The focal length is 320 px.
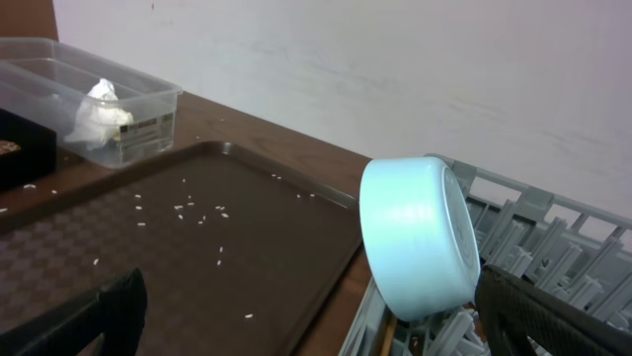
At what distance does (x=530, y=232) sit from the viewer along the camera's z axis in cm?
40.9

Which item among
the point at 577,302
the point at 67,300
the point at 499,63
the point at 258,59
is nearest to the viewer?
the point at 67,300

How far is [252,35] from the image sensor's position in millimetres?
641

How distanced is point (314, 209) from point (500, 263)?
0.23m

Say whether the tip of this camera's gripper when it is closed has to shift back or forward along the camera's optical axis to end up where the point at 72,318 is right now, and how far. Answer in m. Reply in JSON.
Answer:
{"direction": "back", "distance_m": 0.025}

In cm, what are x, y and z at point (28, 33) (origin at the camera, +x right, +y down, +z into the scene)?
(-72.5, -36.5, 80.9)

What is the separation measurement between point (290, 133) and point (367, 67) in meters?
0.20

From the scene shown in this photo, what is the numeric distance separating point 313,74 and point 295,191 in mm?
269

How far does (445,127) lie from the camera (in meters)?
0.56

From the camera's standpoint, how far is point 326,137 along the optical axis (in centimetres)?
65.7

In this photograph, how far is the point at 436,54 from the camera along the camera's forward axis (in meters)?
0.53

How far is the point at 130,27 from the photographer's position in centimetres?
75.4

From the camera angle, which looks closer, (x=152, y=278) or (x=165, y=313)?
(x=165, y=313)

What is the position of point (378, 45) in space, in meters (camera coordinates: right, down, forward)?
(0.114, -0.227, 0.556)

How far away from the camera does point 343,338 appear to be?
277 millimetres

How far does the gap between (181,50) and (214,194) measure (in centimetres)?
46.3

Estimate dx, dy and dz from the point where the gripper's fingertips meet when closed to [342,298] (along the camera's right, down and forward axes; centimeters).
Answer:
(2.9, 8.5, 22.1)

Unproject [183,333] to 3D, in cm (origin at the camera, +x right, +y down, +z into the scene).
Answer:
(-10.2, 12.3, 25.0)

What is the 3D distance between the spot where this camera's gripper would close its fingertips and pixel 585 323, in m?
0.06

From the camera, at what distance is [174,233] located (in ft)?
1.12

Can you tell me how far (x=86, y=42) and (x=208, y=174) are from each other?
2.216ft

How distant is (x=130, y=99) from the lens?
0.39m

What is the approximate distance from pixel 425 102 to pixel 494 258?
30.4 cm

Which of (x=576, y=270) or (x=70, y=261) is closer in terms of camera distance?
(x=70, y=261)

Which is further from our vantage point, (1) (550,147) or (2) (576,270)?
(1) (550,147)

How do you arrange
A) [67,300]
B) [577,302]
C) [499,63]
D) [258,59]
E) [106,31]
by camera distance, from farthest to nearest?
[106,31] → [258,59] → [499,63] → [577,302] → [67,300]

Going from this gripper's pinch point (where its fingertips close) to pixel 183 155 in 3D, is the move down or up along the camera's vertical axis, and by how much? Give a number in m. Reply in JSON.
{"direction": "up", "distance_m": 0.066}
